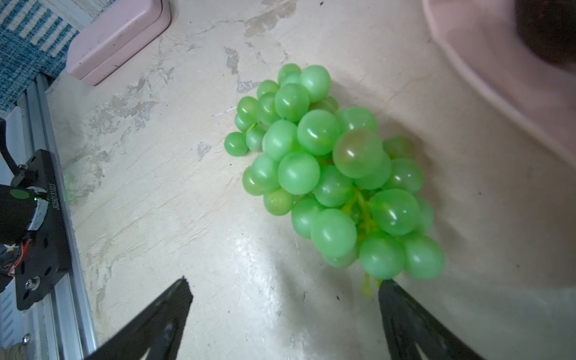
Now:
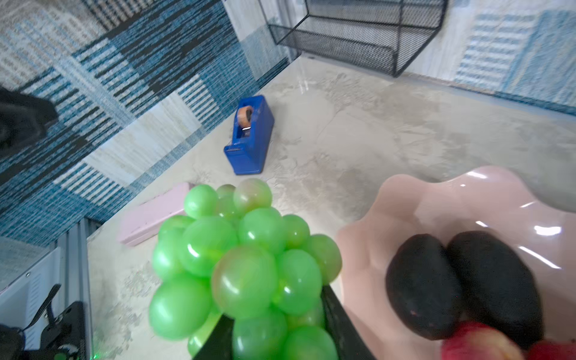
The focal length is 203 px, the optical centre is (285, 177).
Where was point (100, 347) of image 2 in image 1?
[72, 188]
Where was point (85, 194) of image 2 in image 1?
[25, 34]
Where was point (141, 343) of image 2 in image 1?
[114, 178]
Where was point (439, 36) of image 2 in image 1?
out of view
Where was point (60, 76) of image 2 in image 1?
out of view
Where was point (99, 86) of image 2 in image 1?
out of view
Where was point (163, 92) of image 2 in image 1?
out of view
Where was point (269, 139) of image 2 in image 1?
out of view
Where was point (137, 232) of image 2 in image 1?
[89, 56]
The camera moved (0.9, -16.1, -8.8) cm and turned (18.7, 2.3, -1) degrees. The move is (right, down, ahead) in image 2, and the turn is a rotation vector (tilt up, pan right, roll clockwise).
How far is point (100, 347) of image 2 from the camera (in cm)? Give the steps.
In image 1: (72, 188)
Lens distortion: small, but non-square pixels can throw off triangulation
Depth by eye ≈ 31.4 cm
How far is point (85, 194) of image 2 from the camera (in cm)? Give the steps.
In image 1: (25, 34)
Lens distortion: small, but non-square pixels can throw off triangulation
Depth by eye ≈ 48.7 cm
